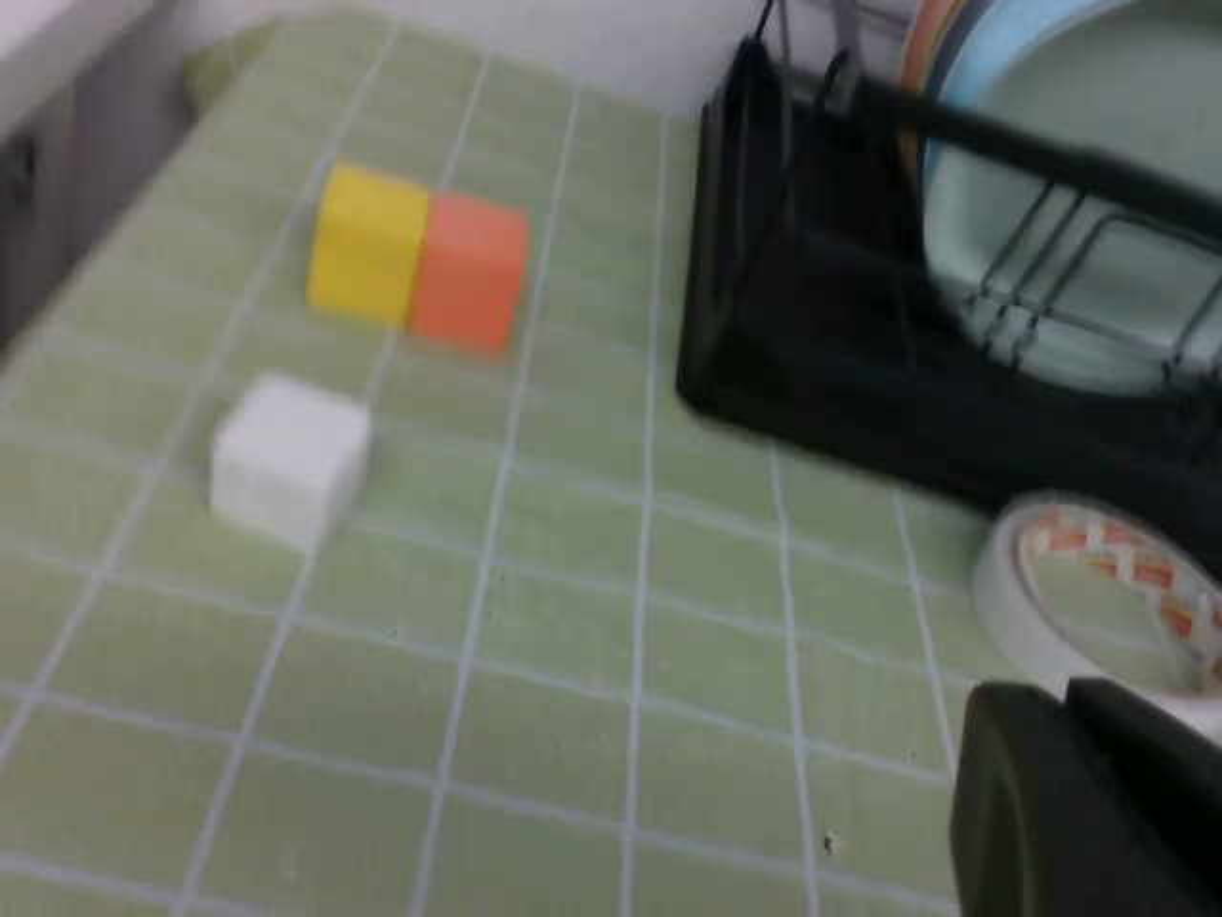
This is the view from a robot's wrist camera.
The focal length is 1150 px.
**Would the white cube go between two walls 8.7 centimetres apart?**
Yes

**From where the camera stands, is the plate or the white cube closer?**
The white cube

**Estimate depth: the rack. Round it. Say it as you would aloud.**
Forty-three centimetres

